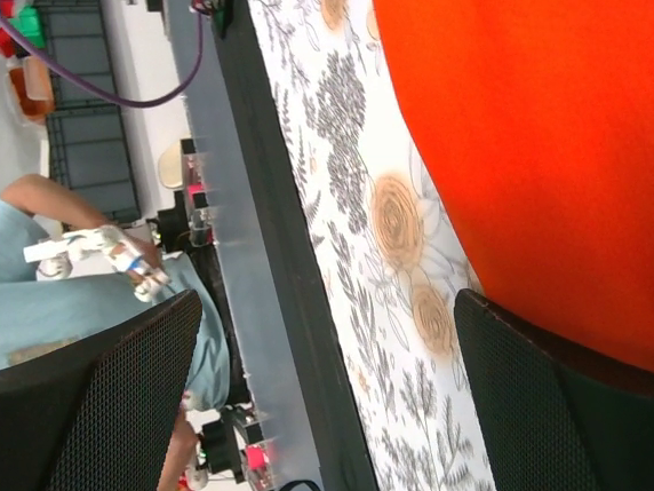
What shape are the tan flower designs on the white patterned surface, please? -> Roughly round, with swirling lines.
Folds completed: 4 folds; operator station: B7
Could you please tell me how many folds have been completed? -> So far, 4 folds have been completed.
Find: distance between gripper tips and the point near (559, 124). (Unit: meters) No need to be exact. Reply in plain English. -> The gap is 0.09 meters.
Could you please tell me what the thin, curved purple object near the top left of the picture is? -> It looks like a purple cable.
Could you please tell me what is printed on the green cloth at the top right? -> The cloth there is actually orange-red, and it looks plain.
